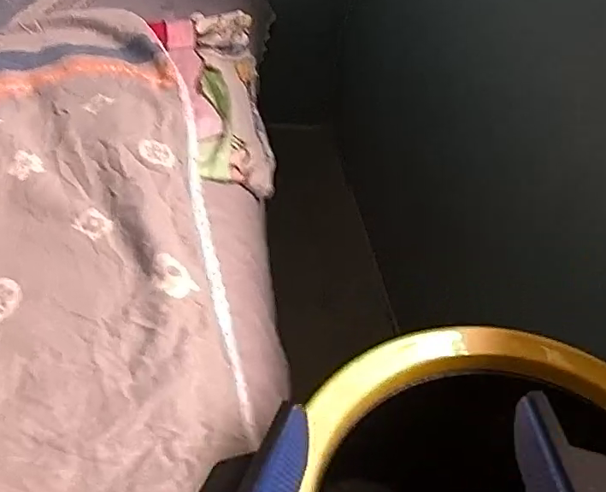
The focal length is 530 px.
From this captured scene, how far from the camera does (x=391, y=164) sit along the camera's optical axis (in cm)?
120.3

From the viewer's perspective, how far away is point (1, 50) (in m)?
0.73

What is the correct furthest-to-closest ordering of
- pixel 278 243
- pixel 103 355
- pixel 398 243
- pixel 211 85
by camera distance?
pixel 278 243 → pixel 398 243 → pixel 211 85 → pixel 103 355

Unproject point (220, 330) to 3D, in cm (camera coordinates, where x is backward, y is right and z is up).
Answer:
(-39.4, -6.3, -6.3)

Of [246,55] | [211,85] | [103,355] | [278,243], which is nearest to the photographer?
[103,355]

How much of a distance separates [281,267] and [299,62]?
807mm

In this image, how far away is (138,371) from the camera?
344 millimetres

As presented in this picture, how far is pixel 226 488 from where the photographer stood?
9.4 cm

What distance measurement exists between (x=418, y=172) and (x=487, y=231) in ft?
1.03

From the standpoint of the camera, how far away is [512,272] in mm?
679

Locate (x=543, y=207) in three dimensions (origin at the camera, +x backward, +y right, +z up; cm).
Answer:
(-61.1, 29.9, 5.2)

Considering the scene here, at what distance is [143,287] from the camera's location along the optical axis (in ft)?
1.34

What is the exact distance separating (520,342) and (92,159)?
1.483 ft

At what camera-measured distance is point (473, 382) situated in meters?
0.32

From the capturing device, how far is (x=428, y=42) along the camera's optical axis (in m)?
1.01

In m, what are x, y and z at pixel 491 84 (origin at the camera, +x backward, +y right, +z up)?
(-0.749, 0.280, 0.254)

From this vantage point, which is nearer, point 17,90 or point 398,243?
point 17,90

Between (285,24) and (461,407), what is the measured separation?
60.34 inches

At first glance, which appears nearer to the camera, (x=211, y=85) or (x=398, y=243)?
(x=211, y=85)

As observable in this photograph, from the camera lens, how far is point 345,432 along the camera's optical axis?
0.867 ft

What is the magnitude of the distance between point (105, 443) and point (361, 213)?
117.9 centimetres

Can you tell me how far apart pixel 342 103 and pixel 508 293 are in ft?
3.79

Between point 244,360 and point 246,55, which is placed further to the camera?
point 246,55
